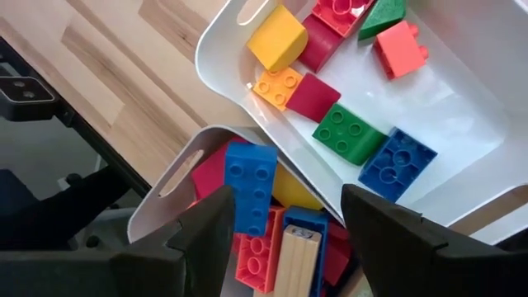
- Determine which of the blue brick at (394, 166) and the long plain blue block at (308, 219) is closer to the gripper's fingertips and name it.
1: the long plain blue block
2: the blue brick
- 1
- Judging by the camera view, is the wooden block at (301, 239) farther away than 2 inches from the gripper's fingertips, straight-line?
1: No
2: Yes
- 2
